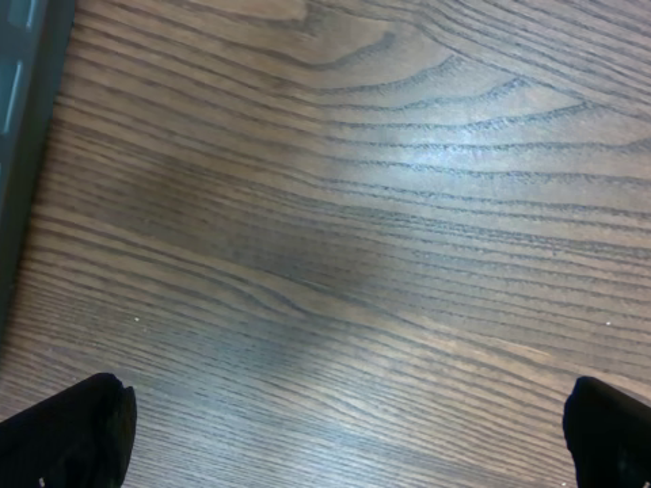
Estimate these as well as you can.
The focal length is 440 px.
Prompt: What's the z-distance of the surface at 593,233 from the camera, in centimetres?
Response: About 20.9 cm.

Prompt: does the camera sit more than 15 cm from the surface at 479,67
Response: Yep.

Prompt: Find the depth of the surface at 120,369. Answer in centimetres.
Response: About 22.6 cm.

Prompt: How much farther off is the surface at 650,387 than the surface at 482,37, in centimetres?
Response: About 3.2 cm.

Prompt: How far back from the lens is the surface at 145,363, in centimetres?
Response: About 22.5 cm.

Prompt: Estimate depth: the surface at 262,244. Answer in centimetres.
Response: About 21.2 cm.

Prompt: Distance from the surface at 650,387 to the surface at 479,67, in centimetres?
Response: About 18.7 cm.

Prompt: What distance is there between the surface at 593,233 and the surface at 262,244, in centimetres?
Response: About 16.0 cm.

